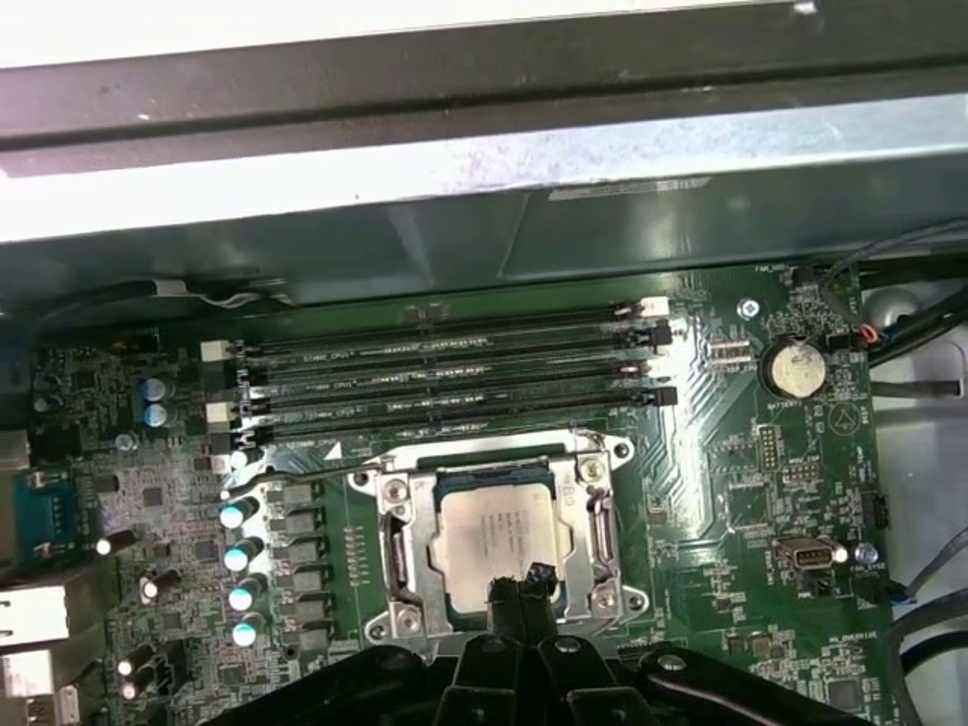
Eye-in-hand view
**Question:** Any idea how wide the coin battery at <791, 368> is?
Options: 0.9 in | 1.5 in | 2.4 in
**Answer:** 0.9 in

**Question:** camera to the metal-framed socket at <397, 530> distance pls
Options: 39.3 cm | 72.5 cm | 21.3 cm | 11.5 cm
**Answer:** 21.3 cm

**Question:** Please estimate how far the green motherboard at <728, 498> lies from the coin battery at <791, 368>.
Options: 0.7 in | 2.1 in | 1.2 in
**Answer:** 2.1 in

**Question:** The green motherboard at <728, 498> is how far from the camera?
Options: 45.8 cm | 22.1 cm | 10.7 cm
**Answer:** 22.1 cm

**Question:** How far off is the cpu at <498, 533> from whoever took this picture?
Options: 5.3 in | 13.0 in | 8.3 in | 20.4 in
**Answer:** 8.3 in

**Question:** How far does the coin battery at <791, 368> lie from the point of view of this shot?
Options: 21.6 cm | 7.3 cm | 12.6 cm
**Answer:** 21.6 cm

